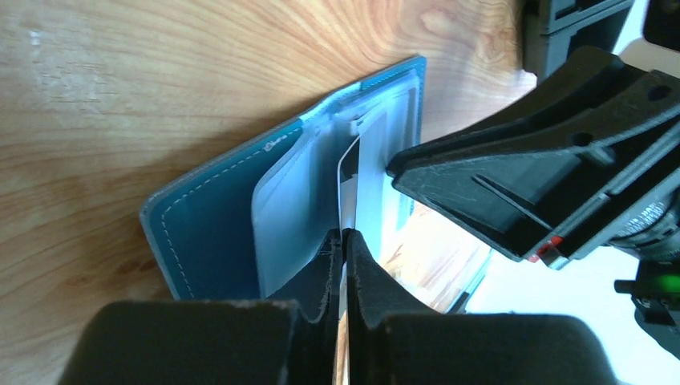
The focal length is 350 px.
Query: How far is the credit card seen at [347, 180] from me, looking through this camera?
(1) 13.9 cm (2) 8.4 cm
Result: 1
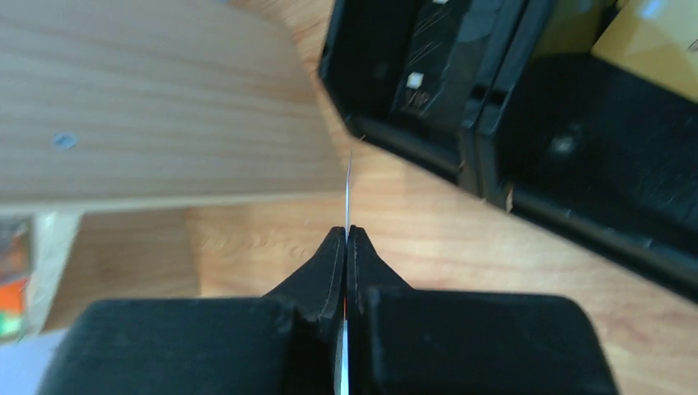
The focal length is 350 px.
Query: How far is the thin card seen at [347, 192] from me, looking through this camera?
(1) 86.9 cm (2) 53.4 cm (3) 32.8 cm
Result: 3
